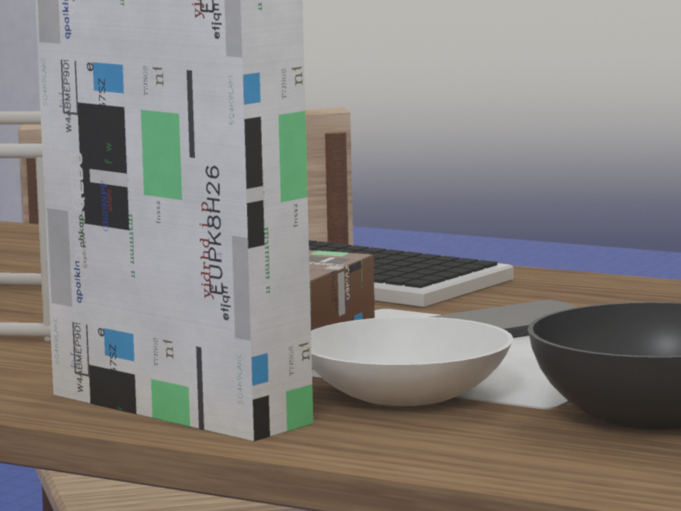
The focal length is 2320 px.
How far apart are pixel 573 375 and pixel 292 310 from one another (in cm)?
18.1

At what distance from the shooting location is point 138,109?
4.856 ft

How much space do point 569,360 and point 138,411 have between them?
0.291 metres

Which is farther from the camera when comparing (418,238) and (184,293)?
(418,238)

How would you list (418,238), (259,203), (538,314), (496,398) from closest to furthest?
(259,203) < (496,398) < (538,314) < (418,238)

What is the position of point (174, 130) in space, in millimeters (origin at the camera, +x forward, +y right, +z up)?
(1460, -104, 78)

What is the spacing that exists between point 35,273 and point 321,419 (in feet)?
1.686

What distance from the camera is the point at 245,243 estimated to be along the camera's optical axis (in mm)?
1432

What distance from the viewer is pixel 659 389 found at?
4.646 ft

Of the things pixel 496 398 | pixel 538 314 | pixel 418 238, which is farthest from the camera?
pixel 418 238

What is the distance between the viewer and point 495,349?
61.82 inches

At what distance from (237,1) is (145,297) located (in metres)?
0.215

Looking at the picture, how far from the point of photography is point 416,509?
1.365m

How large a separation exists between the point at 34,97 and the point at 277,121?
517.6cm

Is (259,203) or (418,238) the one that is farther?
(418,238)

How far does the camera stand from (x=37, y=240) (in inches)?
85.58

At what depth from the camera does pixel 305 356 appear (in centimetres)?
148.0

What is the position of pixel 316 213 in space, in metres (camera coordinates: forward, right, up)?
(2.969, -0.030, 0.054)

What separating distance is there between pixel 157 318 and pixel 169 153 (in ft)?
0.361

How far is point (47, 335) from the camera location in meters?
1.749

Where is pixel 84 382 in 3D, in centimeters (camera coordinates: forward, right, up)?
(155.8, -17.2, -8.5)

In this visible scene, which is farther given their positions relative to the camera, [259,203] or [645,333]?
[645,333]

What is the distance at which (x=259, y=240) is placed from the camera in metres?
1.438
